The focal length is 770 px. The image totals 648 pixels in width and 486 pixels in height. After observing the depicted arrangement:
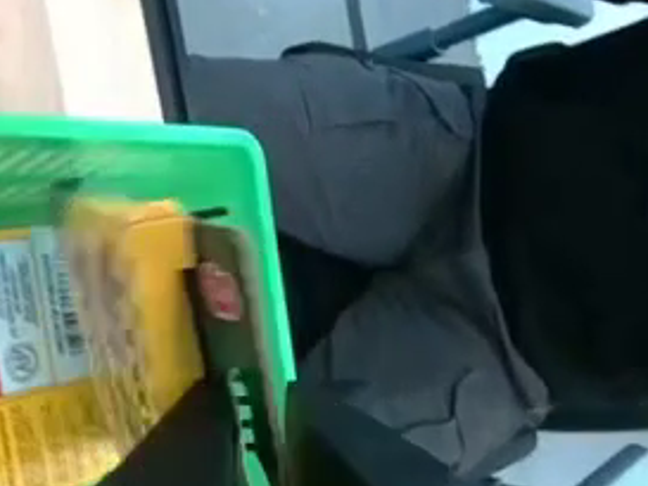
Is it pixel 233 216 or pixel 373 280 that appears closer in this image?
pixel 233 216

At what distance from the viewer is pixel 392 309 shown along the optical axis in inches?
25.28

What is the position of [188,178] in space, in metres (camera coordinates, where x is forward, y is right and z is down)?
(0.211, -0.038, -0.018)

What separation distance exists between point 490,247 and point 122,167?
0.516 m

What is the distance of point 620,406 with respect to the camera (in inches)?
26.30

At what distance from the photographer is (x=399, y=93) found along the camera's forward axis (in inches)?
25.96

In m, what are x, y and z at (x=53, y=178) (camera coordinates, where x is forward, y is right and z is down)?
(0.178, -0.065, -0.016)

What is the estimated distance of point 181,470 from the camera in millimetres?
74

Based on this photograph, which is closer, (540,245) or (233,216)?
(233,216)

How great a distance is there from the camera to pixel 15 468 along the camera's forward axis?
0.531 feet

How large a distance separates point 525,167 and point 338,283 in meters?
0.173

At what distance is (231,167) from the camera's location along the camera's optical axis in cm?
21.3

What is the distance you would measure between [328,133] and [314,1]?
3.691 feet

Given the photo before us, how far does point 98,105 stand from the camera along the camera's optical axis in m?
0.242

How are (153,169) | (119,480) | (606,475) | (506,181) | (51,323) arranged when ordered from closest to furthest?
(119,480) < (51,323) < (153,169) < (506,181) < (606,475)

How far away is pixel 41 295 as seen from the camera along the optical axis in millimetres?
174

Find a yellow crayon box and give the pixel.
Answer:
[219, 349]

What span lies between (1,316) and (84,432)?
0.118 feet
